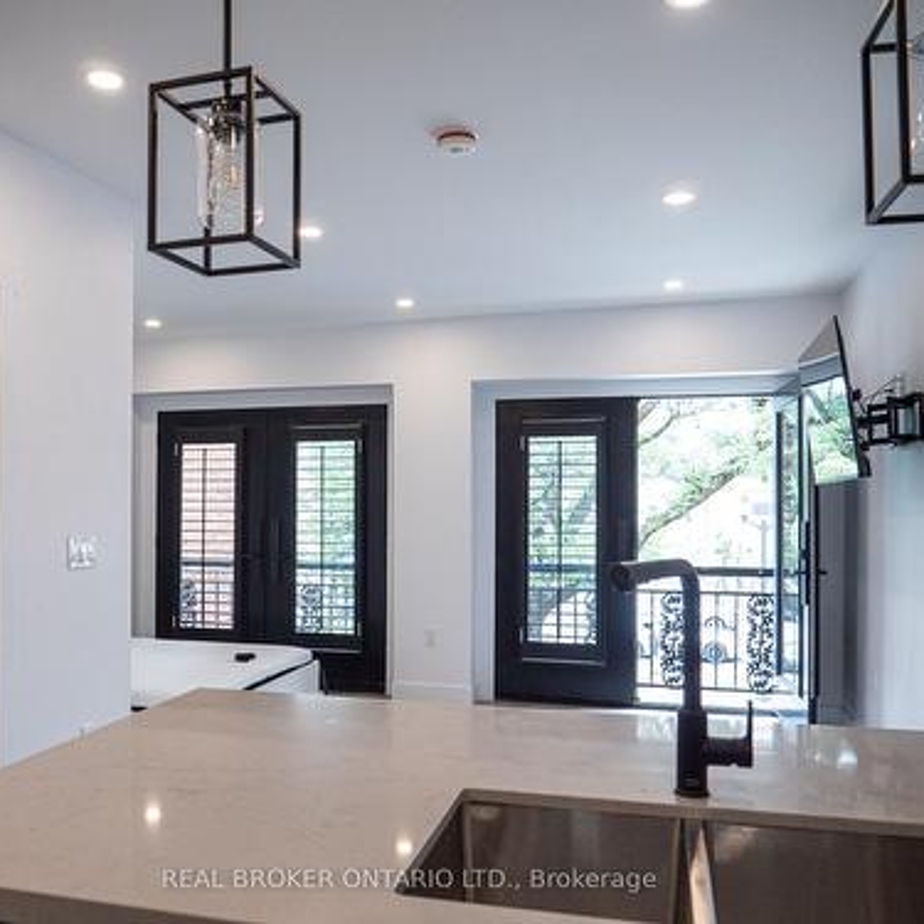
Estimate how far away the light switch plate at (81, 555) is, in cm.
302.5
